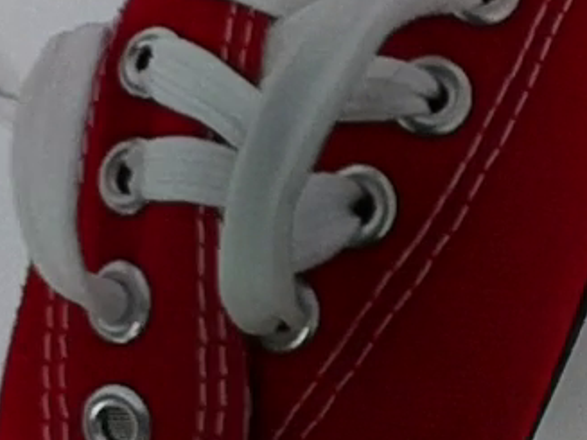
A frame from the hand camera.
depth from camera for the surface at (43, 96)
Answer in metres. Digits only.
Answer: 0.075
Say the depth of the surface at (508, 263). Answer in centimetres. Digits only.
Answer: 6.7
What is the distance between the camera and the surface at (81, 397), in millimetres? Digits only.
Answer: 68
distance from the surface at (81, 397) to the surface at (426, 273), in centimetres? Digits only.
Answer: 4.2
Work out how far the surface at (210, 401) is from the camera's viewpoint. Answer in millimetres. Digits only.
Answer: 67
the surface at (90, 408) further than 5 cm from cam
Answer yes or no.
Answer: Yes
